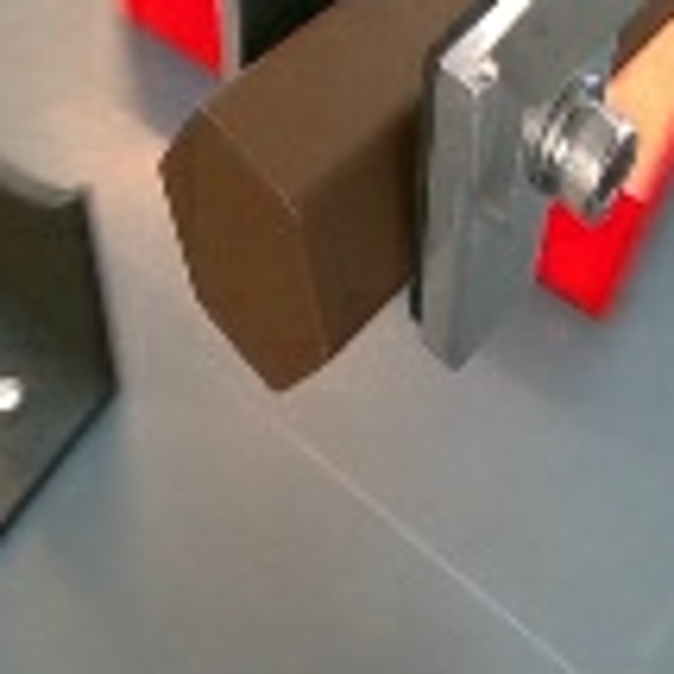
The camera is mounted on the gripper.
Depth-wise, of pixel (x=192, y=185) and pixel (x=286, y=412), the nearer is pixel (x=192, y=185).
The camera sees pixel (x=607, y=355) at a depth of 0.357 metres.
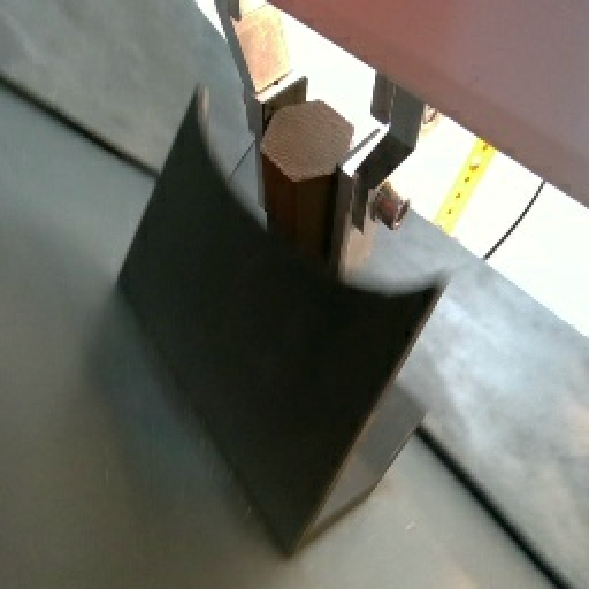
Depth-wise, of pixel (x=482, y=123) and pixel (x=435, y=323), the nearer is pixel (x=482, y=123).
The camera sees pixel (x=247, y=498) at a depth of 0.115 metres.
